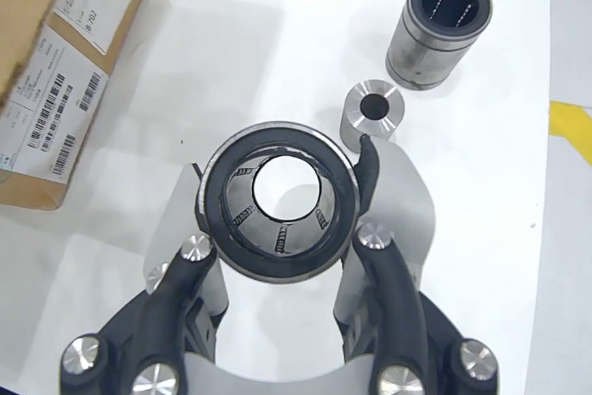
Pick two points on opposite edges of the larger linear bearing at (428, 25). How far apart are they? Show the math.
Physical span ≈ 4.9 cm
Edges: (403, 6), (466, 53)
Span in pixels = sqrt((466 - 403)^2 + (53 - 6)^2) = 79 px
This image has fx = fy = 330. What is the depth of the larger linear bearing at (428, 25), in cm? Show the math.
Depth = focal length * physical span / span in pixels = 330 * 4.9 / 79 = 20.5 cm
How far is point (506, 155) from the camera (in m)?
0.236
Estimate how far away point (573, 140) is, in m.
0.814
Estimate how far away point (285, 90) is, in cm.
26.6
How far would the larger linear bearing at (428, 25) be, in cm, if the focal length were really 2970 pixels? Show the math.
Depth = focal length * physical span / span in pixels = 2970 * 4.9 / 79 = 184.2 cm
